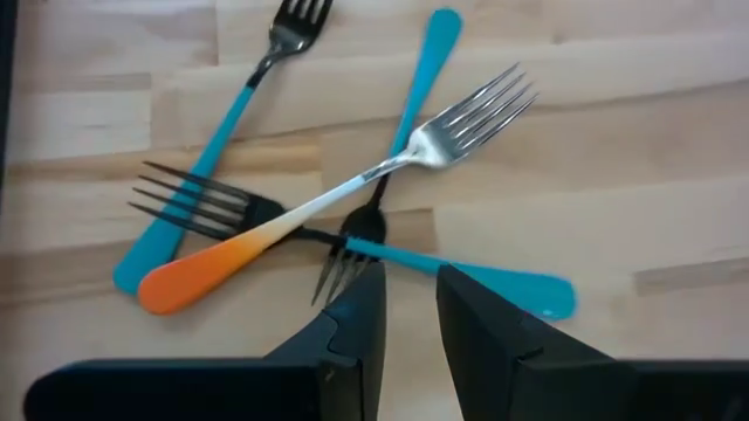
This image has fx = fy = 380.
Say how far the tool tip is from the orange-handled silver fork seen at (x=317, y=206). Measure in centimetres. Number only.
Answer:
9.0
